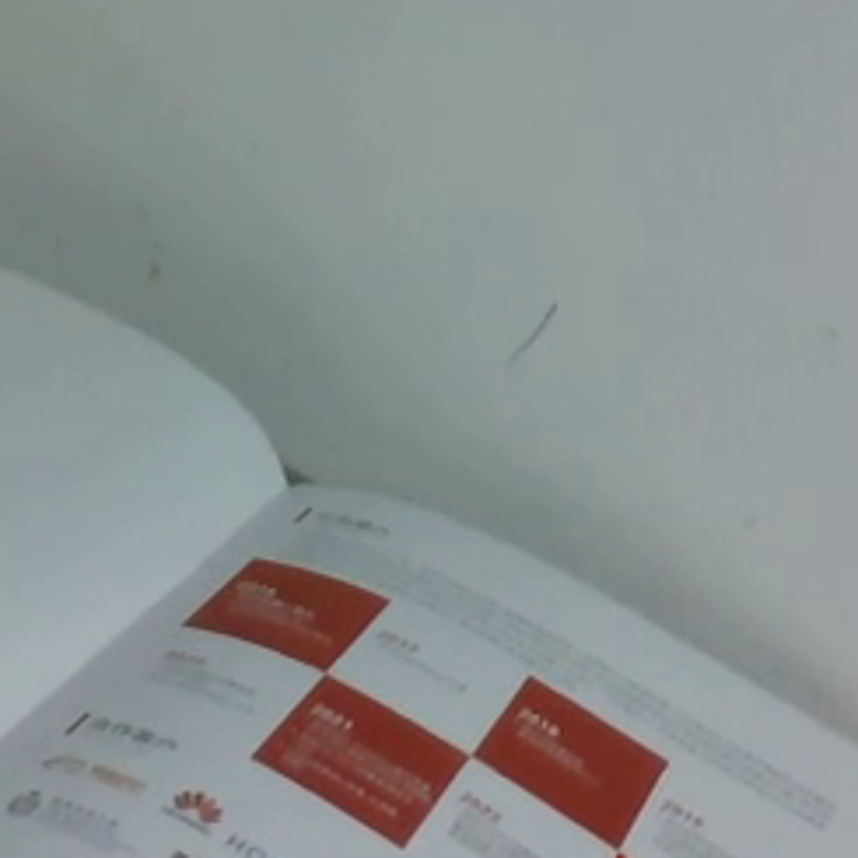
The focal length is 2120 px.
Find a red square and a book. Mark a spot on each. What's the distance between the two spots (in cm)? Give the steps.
Red square: pixel (358, 754), depth ≈ 58.7 cm
Book: pixel (166, 831), depth ≈ 54.0 cm
Difference across the image ≈ 5.4 cm
Depth difference = 58.7 − 54.0 = 4.7 cm
Straight-line distance = √(difference across the image² + depth difference²) = √(5.4² + 4.7²) = 7.2 cm
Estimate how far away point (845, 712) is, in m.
0.666
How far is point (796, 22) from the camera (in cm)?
57.4
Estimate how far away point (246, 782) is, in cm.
56.5
